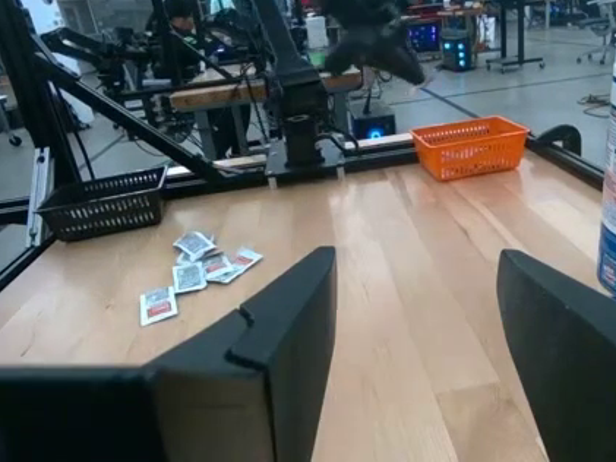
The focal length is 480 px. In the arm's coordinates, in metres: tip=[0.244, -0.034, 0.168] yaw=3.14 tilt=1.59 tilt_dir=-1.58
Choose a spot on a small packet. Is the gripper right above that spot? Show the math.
Small packet: at (158, 300)
Going straight down, the gripper lands: below the picture
Gap right in the picture ≈ -0.233 m
Gap up in the picture ≈ 0.306 m
Picture right, in the arm's axes = (cos(yaw), sin(yaw)) = (cos(3.14), sin(3.14)) = (-1.000, 0.002)
Picture up, in the arm's axes = (-sin(yaw), cos(yaw)) = (-0.002, -1.000)
Move = gap right · picture right + gap up · picture up = -0.233 · (-1.000, 0.002) + 0.306 · (-0.002, -1.000) = (0.232, -0.306) m
Goal = tip + move = (0.244, -0.034) + (0.232, -0.306) = (0.476, -0.340) m
Distance to move = √(0.232² + (-0.306)²) = 0.384 m
Lined up (within 0.02 m)? 0.384 ≥ 0.02, so no
